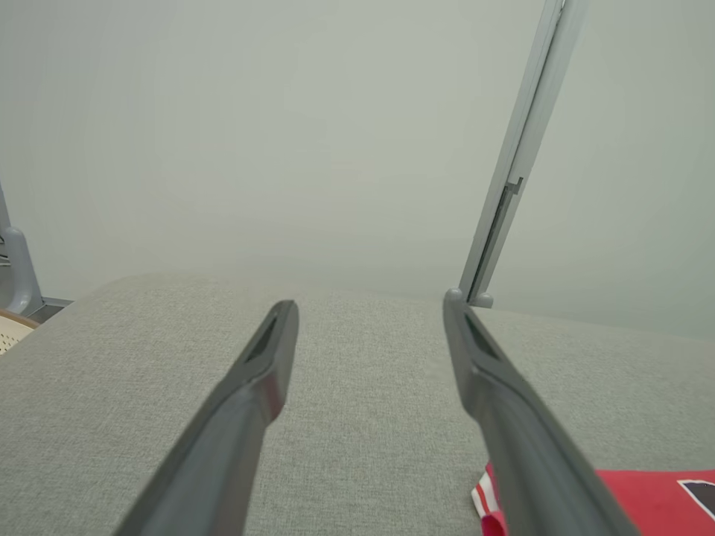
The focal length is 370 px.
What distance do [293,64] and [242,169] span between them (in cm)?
21.3

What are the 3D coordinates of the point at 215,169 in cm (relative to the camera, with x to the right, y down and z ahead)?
(-27.3, -19.1, 72.8)

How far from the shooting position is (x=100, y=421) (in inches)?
10.03

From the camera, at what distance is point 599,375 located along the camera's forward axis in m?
0.360

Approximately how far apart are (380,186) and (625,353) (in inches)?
19.63

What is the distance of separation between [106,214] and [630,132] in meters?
1.056

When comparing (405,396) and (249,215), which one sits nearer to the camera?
(405,396)

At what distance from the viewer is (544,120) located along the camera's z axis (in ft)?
2.174

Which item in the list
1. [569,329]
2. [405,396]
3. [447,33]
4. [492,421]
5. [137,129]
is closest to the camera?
[492,421]

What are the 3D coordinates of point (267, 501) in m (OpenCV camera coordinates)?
(-0.054, 0.140, 0.212)

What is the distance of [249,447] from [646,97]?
0.864m

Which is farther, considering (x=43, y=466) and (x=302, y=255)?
(x=302, y=255)

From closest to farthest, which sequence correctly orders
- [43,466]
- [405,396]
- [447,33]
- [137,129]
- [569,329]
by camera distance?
[43,466] < [405,396] < [569,329] < [447,33] < [137,129]

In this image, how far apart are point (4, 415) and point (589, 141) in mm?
884

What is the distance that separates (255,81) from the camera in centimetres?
66.1

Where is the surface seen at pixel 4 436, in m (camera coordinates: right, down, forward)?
(-0.237, 0.113, 0.240)

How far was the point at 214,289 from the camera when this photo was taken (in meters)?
0.451

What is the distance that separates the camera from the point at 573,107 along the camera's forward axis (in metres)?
0.651

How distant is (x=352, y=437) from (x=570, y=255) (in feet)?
2.344

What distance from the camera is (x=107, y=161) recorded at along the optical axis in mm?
729

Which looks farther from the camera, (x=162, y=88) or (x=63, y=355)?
(x=162, y=88)

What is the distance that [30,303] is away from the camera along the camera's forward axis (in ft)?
2.834

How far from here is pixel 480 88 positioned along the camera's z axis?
64.8 cm
